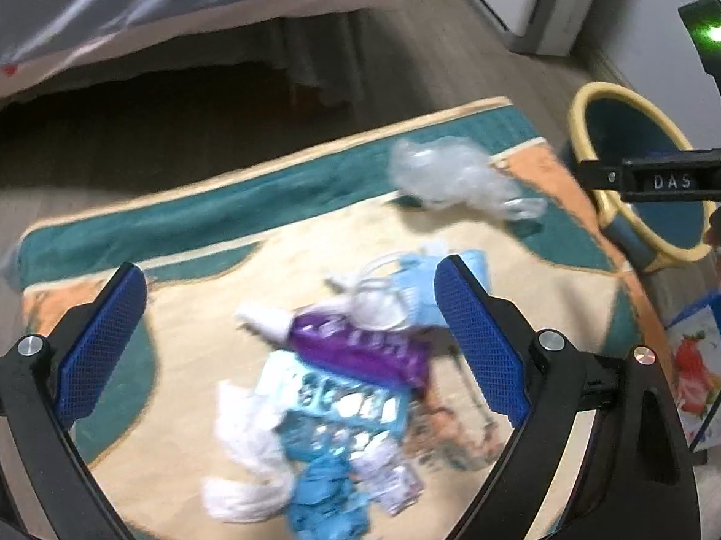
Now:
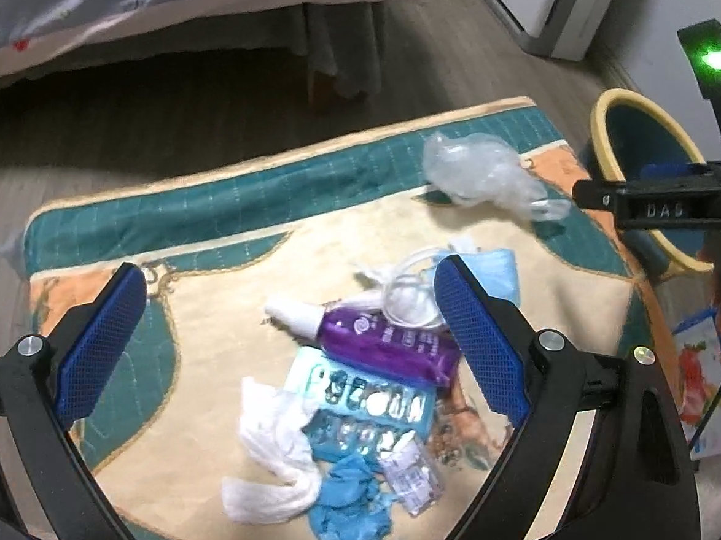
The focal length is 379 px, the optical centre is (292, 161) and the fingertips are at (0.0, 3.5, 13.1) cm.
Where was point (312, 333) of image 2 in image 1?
[282, 337]
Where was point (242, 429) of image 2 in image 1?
[219, 431]
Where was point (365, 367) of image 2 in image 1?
[337, 369]
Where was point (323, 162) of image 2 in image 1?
[295, 172]
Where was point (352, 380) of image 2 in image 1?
[324, 382]
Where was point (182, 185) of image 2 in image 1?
[160, 200]
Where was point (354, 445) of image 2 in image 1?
[327, 445]
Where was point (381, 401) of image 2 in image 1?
[354, 402]
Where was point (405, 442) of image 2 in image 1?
[378, 442]
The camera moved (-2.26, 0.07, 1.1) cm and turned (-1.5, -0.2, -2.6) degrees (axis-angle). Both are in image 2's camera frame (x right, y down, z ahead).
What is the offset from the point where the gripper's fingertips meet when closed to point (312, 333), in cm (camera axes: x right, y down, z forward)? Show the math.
Same point in image 1: (282, 337)
Lens distortion: too large to triangulate
Depth by eye: about 21.3 cm
Right of the camera: about 1.2 cm
Down from the camera: about 10.5 cm
From the fingertips = (right, down, depth) - fingertips = (1.2, 10.5, 21.3) - (0.0, 3.5, 13.1) = (1.2, 7.0, 8.2) cm
If I closed now, would that point be between the fingertips? no
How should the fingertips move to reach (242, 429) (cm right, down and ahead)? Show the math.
Same point in image 1: (219, 431)
Lens distortion: too large to triangulate
Depth by eye: about 18.2 cm
Right of the camera: about -3.0 cm
Down from the camera: about 15.9 cm
From the fingertips = (right, down, depth) - fingertips = (-3.0, 15.9, 18.2) - (0.0, 3.5, 13.1) = (-3.0, 12.4, 5.1) cm
If I closed now, would that point be between the fingertips? no
